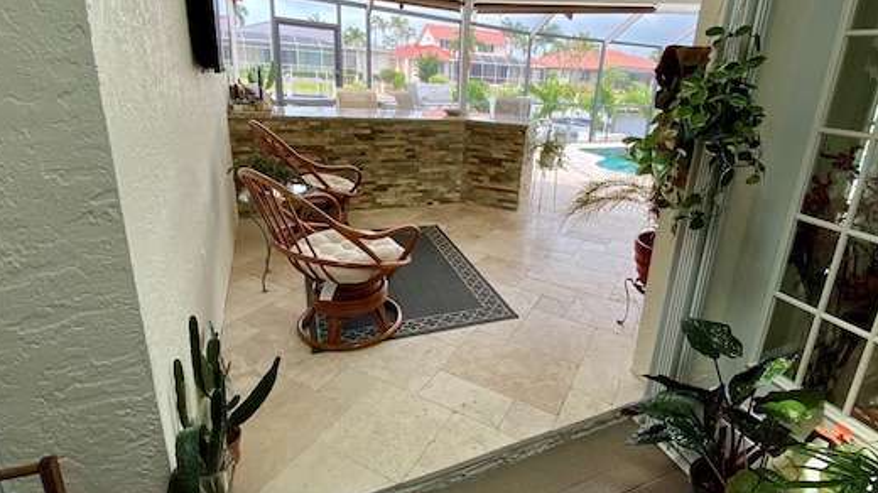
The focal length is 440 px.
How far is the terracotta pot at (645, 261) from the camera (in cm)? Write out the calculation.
Edges: (652, 230), (642, 285)
True size ≈ 31.6 cm
Size in the image = √((652 - 642)² + (285 - 230)²) = 56 px
Distance = focal length × true size / size in the image = 440 × 31.6 / 56 = 248.3 cm
